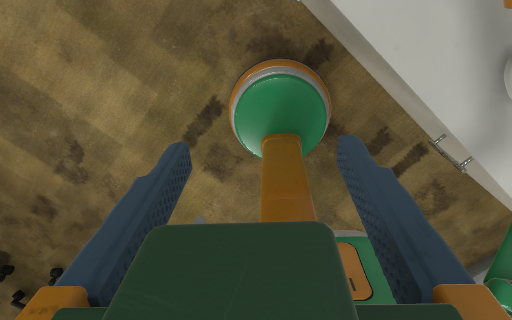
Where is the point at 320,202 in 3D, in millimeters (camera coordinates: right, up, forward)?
(329, -217, 1550)

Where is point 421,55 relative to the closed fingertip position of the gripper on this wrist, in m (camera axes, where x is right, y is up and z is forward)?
(0.283, 0.177, 0.358)

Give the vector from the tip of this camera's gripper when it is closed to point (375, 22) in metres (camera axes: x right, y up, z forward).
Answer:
(0.195, 0.225, 0.338)

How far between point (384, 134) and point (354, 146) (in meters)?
1.34

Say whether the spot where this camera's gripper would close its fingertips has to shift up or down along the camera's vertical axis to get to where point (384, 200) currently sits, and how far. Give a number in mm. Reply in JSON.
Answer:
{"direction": "down", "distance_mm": 18}

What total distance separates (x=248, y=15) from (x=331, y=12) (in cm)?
56.0

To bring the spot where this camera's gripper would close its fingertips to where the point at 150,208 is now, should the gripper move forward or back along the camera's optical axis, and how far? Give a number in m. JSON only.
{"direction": "back", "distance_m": 0.055}

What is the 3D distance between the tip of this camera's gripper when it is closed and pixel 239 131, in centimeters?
101.3

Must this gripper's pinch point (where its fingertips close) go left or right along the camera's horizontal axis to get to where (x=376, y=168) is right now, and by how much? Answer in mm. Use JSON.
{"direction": "right", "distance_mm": 46}

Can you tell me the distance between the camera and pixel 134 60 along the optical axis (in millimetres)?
1262

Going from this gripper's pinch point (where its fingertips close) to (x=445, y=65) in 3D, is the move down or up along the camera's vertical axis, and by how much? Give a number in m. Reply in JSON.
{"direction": "up", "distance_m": 0.162}

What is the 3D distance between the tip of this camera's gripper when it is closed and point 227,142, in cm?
125.8

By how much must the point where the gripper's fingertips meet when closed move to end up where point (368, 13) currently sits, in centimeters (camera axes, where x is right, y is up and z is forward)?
(18.2, 23.7, 33.2)

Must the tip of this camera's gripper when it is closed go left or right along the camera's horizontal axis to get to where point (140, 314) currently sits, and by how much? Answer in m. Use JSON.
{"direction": "left", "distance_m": 0.018}

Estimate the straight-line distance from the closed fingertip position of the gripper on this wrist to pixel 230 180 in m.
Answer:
1.35

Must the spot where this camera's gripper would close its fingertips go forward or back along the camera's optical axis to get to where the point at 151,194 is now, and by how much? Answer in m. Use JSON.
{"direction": "back", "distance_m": 0.047}

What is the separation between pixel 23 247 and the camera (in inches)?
69.76

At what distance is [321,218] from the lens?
5.236 ft

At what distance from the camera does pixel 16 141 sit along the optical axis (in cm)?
145.6

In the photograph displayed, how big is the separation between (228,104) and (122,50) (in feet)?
1.58
